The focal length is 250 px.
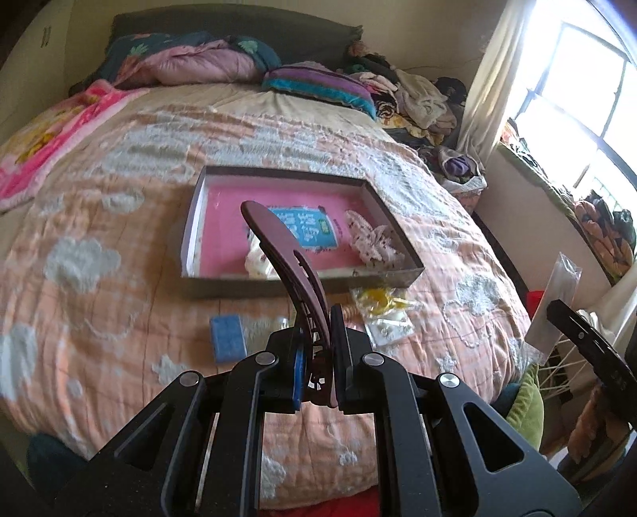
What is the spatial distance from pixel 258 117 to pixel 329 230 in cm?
50.3

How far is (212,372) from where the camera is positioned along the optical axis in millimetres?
196

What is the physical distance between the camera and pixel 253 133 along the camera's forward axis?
56.2 cm

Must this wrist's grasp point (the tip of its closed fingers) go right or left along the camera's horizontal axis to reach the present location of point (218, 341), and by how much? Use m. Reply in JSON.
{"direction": "left", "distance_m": 0.089}

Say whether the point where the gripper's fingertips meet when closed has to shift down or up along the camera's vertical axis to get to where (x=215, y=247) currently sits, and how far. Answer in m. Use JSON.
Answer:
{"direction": "up", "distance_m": 0.042}

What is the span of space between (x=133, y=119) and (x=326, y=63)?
5.467ft

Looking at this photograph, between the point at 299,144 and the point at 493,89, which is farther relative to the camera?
the point at 493,89

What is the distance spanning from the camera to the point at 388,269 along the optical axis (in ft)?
1.09

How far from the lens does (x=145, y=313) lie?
0.668 ft

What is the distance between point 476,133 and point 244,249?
1.97 metres

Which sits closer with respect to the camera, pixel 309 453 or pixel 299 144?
pixel 309 453

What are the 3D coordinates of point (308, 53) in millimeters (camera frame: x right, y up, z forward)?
(-76, 1583, 1458)

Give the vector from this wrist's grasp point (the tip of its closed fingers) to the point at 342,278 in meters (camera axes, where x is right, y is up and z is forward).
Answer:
(0.027, 0.007, 0.139)

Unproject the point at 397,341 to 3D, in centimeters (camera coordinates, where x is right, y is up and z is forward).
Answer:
(9.8, -10.8, 27.8)

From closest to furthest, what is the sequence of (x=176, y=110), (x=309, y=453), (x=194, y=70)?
(x=309, y=453) → (x=176, y=110) → (x=194, y=70)

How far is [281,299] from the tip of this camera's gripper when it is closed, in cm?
14.8

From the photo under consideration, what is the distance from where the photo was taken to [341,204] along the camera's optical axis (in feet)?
1.42

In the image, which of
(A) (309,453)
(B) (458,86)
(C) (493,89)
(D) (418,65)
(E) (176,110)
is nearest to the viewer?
(A) (309,453)

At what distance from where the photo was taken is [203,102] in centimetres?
72.3

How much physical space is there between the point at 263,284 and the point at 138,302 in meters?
0.14

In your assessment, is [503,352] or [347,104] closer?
[503,352]

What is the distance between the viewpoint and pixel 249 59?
943mm

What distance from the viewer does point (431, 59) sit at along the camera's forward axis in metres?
1.58

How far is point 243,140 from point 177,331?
1.534ft

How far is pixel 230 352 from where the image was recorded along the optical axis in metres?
0.20

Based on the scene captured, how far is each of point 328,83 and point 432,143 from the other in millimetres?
1050

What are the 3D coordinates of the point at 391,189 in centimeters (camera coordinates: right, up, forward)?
(17.7, 15.4, 55.5)
